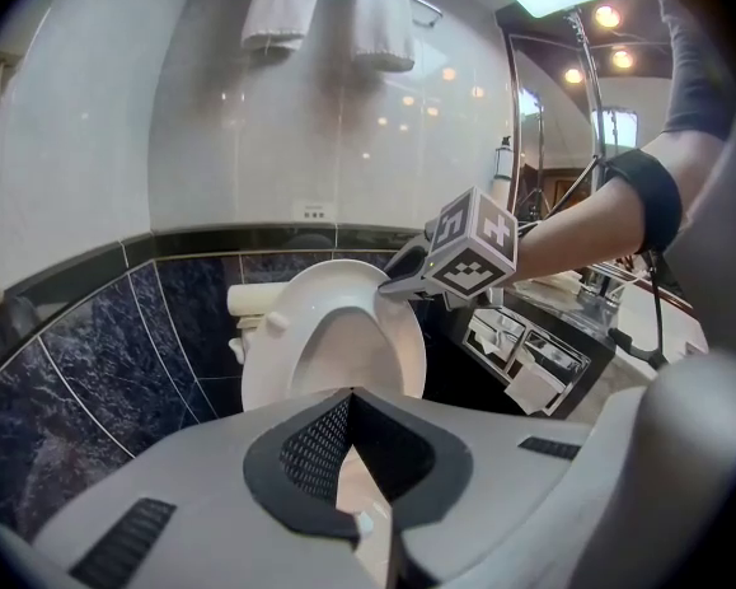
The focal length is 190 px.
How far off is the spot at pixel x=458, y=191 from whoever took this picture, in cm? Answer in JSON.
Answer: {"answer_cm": 55.6}
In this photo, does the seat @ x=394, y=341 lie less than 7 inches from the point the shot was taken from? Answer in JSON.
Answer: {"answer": false}
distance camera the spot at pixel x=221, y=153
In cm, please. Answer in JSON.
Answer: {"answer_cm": 28.6}
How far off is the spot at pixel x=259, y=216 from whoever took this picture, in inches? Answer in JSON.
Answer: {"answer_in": 14.9}
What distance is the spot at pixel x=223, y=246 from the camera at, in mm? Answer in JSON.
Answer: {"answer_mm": 368}
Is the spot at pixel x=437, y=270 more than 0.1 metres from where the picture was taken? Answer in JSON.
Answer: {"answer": true}
